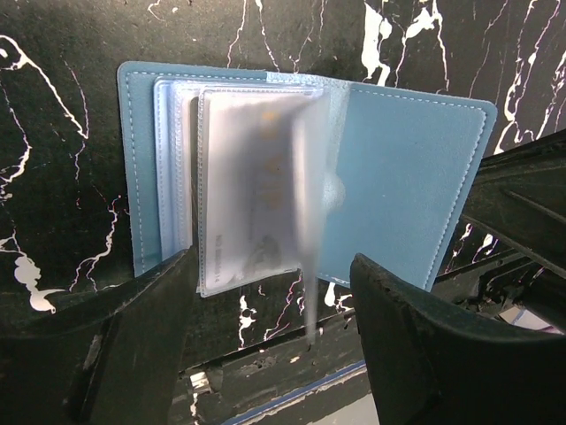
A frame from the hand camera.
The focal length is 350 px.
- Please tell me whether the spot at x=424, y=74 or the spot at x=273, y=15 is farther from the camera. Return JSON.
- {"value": "spot at x=424, y=74"}
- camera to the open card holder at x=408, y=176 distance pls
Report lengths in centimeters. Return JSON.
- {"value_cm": 15.3}
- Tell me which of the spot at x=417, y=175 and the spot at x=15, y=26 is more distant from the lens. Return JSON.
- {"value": "spot at x=417, y=175"}
